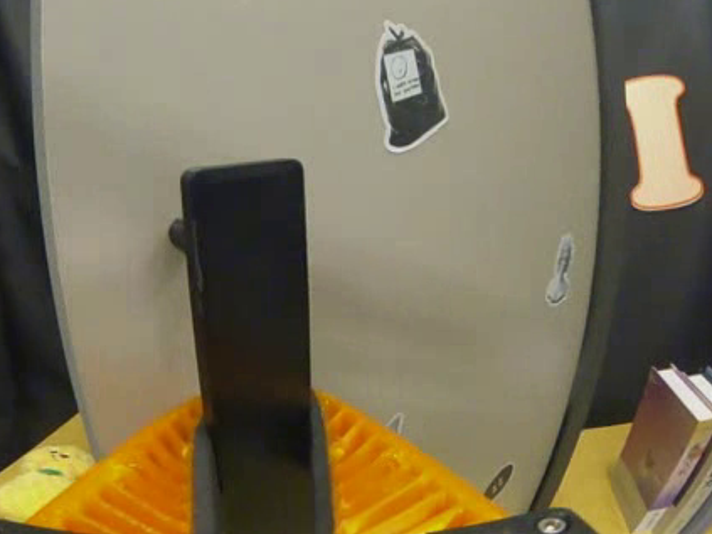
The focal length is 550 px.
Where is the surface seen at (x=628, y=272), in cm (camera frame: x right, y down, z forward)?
(49.7, 3.2, 92.5)

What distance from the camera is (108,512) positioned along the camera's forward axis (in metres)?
0.089

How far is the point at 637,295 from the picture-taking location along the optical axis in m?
0.928

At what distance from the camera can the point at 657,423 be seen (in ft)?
1.605

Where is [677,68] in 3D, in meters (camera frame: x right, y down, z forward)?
(0.629, -0.384, 0.856)

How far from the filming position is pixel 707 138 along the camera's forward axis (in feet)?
2.831

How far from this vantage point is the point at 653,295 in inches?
36.31

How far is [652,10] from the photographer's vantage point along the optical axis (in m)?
0.846

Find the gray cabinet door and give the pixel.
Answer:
(295,42)

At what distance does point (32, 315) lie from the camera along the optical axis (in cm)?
99.4

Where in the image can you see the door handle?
(179, 236)

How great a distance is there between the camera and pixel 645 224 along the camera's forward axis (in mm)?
907
